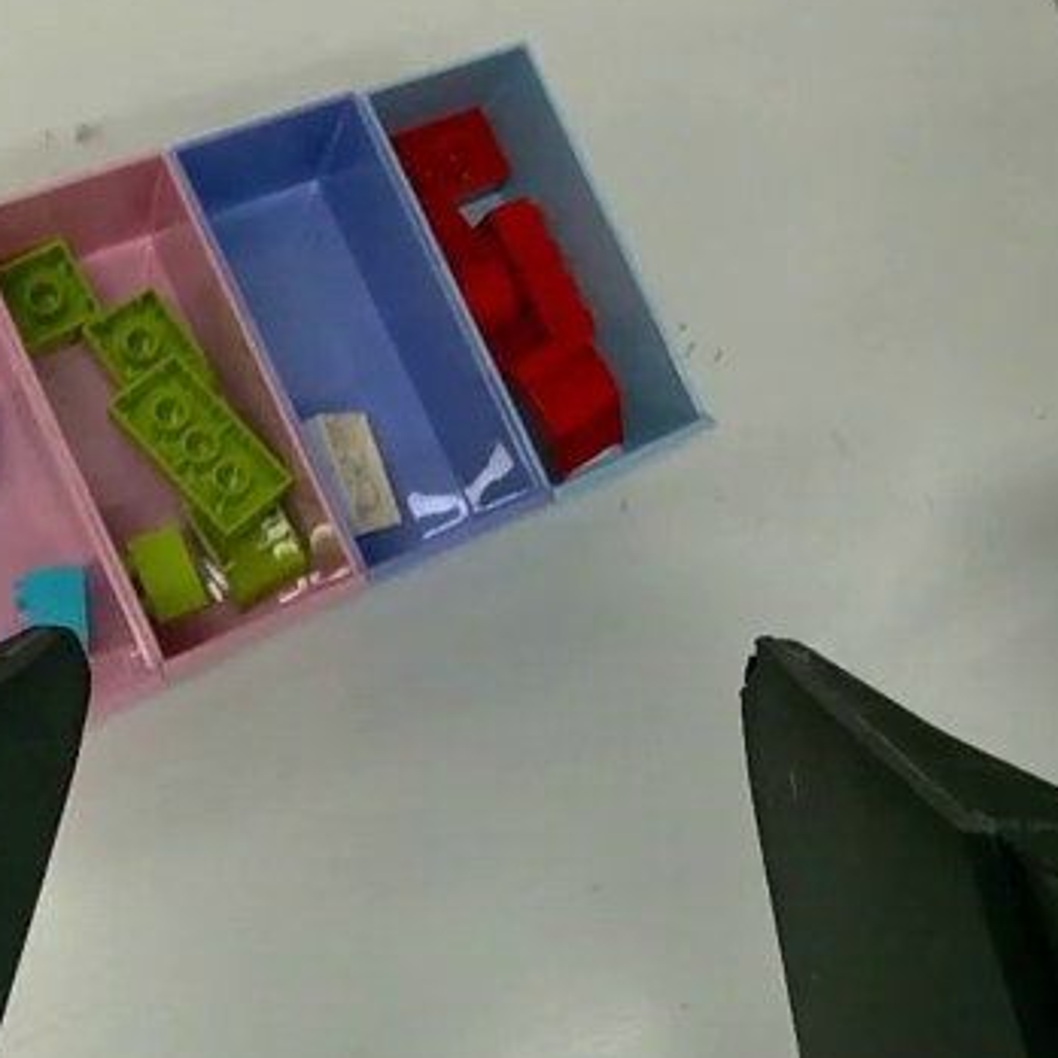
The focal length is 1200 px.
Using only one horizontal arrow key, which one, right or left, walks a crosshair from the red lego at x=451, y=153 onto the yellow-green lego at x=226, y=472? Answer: Left
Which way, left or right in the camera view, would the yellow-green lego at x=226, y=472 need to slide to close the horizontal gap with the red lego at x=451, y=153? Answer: Right
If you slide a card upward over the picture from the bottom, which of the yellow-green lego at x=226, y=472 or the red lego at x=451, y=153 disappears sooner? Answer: The yellow-green lego
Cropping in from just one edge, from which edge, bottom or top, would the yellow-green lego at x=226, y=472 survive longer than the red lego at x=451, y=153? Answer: Top
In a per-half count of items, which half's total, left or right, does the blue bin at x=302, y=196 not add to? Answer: Right
